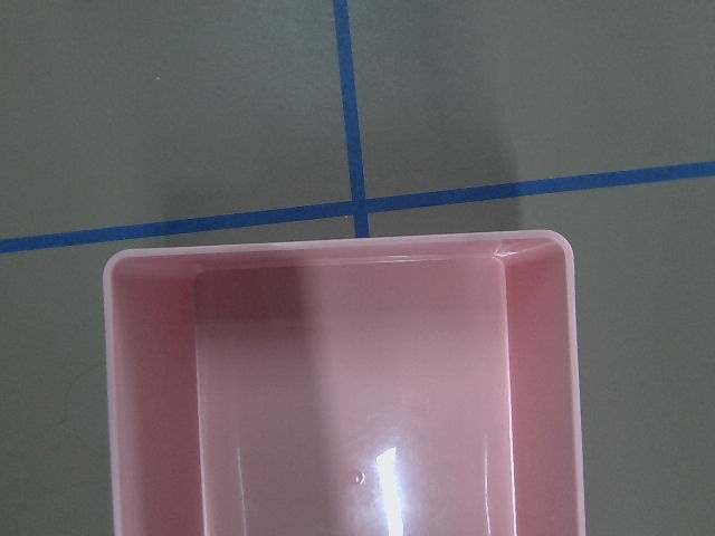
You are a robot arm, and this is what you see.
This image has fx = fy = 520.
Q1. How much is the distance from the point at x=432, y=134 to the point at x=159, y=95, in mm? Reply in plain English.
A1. Straight-line distance, the point at x=432, y=134 to the point at x=159, y=95: 201 millimetres.

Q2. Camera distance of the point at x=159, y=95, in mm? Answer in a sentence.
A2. The depth of the point at x=159, y=95 is 378 millimetres.

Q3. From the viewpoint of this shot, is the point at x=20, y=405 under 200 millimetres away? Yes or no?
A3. no

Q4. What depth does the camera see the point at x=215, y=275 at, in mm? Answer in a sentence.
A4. The camera is separated from the point at x=215, y=275 by 372 millimetres.

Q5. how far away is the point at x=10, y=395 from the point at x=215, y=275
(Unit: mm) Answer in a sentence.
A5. Measured in 3D, the distance from the point at x=215, y=275 to the point at x=10, y=395 is 182 millimetres.

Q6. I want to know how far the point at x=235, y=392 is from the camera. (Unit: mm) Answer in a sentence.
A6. The distance from the camera to the point at x=235, y=392 comes out to 373 millimetres.

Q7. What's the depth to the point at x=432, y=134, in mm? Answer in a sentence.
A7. The point at x=432, y=134 appears at a camera distance of 368 millimetres.

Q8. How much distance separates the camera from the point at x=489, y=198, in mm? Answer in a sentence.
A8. In camera coordinates, the point at x=489, y=198 has a depth of 366 millimetres.

